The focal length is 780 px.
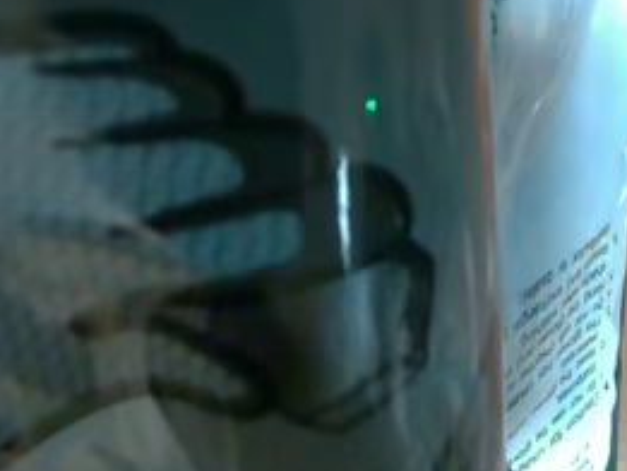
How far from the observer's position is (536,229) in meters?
0.124

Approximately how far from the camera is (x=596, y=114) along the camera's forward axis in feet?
0.421

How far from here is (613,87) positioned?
13.2 cm

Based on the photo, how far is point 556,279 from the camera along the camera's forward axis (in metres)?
0.129

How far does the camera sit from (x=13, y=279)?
69 mm

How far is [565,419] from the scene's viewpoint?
0.140 meters

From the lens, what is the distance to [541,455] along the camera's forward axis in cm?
13.5

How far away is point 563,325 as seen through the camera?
0.132 metres

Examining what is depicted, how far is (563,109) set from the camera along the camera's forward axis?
122mm
